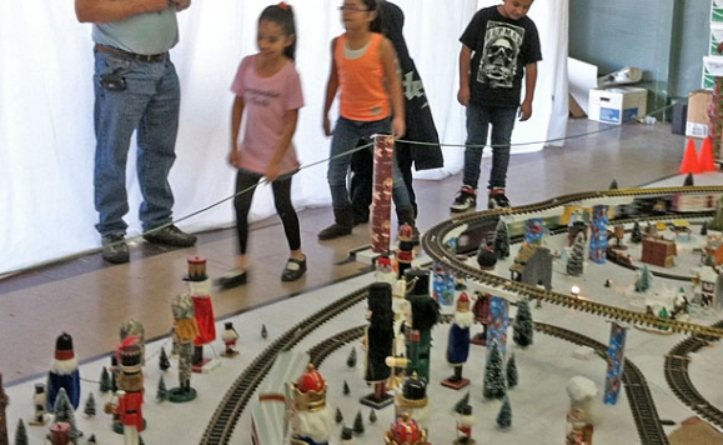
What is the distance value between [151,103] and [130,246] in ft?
3.47

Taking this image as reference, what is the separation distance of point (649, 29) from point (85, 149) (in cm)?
834

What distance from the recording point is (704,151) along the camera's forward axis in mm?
11075

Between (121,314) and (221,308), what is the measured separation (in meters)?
0.60

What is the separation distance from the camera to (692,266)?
7.68m

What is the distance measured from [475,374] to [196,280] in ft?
5.05

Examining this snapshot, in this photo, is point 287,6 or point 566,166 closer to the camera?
point 287,6

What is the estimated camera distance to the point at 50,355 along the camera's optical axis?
647cm

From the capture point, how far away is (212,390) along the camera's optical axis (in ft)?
19.2

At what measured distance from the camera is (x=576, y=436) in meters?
4.27

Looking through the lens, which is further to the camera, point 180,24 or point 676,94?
point 676,94

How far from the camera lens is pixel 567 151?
12.4 meters

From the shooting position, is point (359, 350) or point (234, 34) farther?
point (234, 34)

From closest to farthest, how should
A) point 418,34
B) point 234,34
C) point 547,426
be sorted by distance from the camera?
point 547,426
point 234,34
point 418,34

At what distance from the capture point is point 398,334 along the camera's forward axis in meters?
5.21

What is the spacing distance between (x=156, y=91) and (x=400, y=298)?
147 inches

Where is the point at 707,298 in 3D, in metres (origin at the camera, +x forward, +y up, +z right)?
(6.65, -0.44, 2.03)

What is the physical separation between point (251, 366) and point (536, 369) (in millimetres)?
1525

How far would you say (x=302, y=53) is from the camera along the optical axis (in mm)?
9672

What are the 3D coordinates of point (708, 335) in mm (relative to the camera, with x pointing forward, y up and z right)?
(4992, -499, 1531)

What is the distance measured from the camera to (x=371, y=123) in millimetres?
8089

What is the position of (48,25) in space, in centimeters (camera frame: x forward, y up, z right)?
(801, 133, -212)

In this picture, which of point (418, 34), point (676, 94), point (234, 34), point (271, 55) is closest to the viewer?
point (271, 55)
